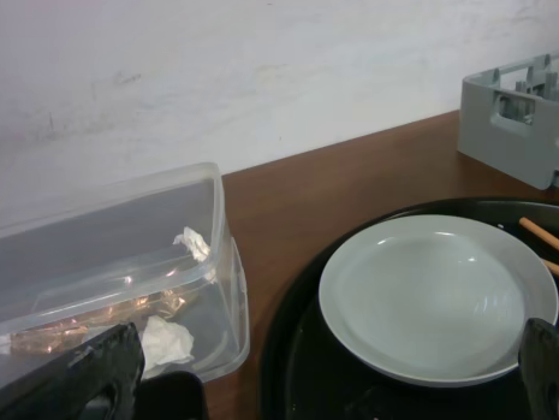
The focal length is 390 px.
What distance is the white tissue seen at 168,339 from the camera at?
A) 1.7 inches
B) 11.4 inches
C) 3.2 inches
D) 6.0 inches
B)
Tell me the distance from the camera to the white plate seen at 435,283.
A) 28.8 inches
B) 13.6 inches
B)
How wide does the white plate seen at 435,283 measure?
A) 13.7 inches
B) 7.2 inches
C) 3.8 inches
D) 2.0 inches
B)
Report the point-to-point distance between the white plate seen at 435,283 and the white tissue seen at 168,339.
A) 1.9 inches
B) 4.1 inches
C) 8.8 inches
C)
